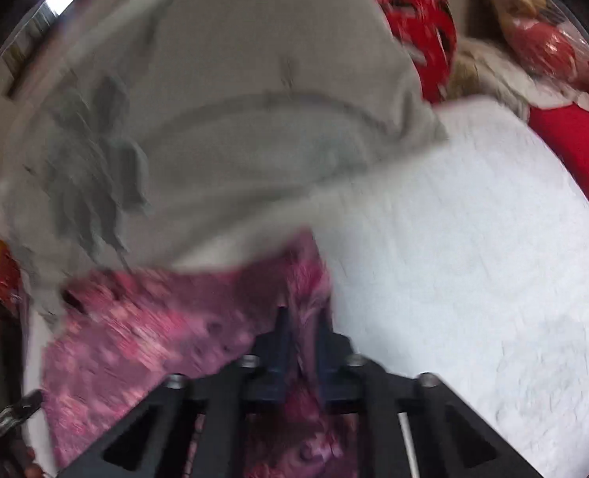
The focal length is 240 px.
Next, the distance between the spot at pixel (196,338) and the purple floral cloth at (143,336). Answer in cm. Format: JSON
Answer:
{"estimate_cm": 4.4}
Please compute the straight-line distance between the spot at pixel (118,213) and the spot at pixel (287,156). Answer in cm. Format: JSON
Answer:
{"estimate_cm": 14.5}
